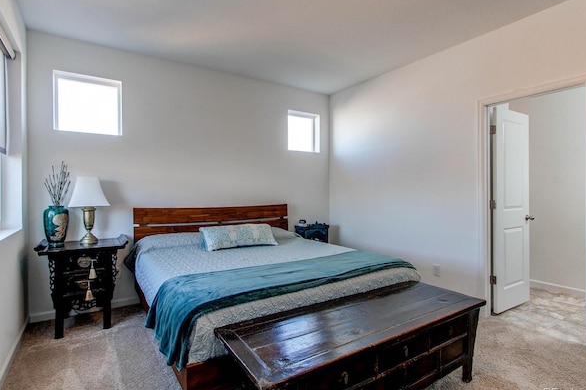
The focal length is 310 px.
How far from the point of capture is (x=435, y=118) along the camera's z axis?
3.35 meters

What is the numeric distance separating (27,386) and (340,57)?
370 centimetres

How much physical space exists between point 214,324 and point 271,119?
3.08 metres

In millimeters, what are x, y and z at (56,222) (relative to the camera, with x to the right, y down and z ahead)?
(-2010, 232, 2624)

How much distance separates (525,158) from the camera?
3375mm

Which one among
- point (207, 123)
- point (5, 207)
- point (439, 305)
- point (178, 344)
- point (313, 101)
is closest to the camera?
point (178, 344)

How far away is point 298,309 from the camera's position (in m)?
1.84

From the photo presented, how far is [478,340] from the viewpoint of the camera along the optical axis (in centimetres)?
255

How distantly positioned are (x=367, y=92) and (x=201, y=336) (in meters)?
3.55

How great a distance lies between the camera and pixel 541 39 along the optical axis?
255 centimetres

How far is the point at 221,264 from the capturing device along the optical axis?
95.4 inches

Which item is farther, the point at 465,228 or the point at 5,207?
the point at 465,228

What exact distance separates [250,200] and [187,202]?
0.80 m

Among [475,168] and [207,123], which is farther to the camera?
[207,123]

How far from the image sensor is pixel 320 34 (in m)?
2.85

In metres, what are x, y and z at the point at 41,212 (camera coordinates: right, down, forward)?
(-2.30, 0.16, 2.82)

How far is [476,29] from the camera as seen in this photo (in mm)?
2791

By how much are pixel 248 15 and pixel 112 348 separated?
283cm

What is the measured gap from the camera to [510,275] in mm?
3181

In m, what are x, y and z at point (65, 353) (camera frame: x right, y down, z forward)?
(-1.66, 1.16, 2.28)

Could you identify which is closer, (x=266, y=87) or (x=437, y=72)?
(x=437, y=72)

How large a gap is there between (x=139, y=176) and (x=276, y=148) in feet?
5.74

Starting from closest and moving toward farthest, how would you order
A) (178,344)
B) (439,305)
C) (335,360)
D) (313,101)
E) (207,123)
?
(335,360), (178,344), (439,305), (207,123), (313,101)
